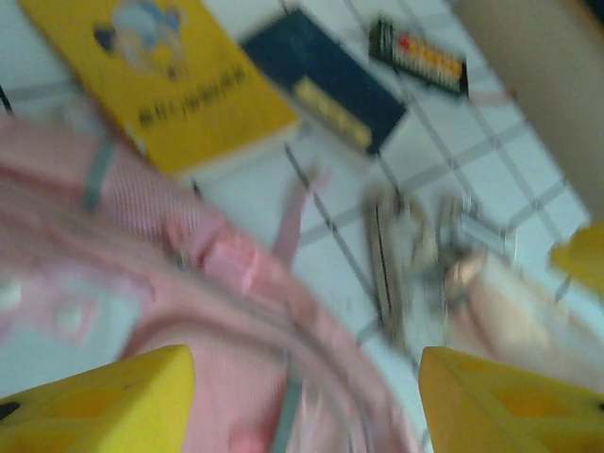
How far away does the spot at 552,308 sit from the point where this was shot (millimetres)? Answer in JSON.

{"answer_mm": 387}

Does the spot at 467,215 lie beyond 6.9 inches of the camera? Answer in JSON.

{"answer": true}

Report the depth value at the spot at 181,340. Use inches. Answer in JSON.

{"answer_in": 8.7}

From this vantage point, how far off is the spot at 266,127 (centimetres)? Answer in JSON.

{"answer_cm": 32.9}

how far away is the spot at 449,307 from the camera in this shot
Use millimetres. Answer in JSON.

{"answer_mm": 343}

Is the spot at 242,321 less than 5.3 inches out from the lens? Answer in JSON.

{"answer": false}

